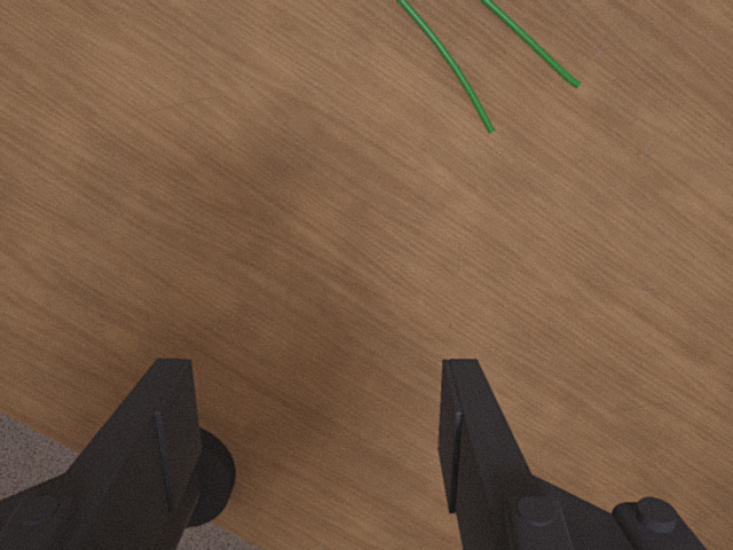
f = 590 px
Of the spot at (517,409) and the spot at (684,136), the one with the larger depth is the spot at (517,409).
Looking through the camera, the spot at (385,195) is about 39.6 cm away.
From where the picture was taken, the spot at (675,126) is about 37.3 cm away.
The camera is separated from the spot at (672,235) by 39.8 cm.
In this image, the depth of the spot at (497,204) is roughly 39.5 cm.
